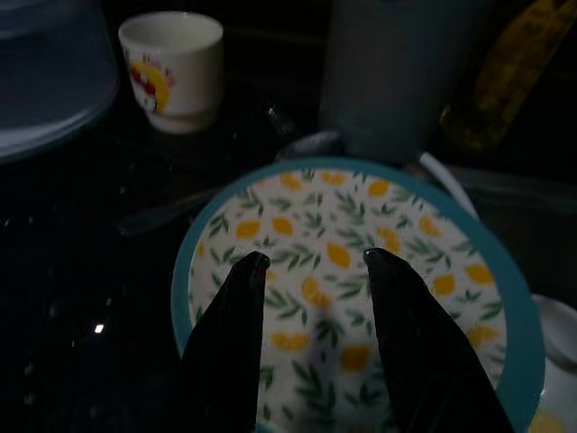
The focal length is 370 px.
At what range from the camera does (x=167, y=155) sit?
1.022ft

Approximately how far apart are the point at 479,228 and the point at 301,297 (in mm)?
135

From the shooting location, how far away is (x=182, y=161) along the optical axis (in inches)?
12.09

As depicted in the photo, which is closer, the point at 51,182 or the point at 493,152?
the point at 51,182

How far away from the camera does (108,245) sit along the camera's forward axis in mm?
240

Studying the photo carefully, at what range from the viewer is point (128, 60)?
11.37 inches

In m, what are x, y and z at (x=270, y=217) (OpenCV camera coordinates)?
(-0.015, 0.003, 0.254)

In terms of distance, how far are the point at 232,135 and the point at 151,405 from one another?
23.1 centimetres

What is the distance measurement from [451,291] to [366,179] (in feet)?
0.332

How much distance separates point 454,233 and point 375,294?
0.177m

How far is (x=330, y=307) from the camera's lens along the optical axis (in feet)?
0.701

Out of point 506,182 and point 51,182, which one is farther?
point 506,182

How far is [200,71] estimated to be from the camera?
29.1 centimetres

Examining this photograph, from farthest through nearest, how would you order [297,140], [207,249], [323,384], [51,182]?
[297,140] > [51,182] > [207,249] > [323,384]

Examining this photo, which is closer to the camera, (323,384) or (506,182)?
(323,384)

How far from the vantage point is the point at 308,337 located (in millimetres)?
200

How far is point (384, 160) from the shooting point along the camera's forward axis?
326 mm

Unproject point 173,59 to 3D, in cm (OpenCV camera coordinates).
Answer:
(-9.1, -11.8, 27.6)

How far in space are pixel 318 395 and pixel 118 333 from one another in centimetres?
11.4

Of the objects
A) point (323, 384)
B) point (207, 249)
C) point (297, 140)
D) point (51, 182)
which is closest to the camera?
point (323, 384)

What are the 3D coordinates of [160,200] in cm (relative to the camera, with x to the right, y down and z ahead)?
(-10.0, -0.9, 27.3)

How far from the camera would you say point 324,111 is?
0.333m

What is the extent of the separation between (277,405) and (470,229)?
0.567 ft
